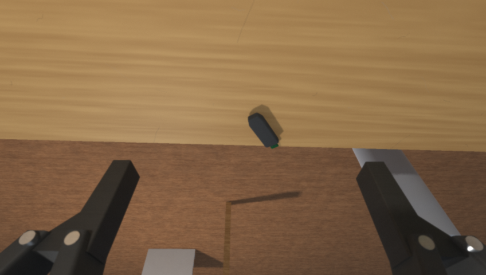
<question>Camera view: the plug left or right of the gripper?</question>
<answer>Right.</answer>
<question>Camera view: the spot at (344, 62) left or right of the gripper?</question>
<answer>Right.</answer>
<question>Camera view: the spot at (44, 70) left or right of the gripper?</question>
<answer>Left.</answer>
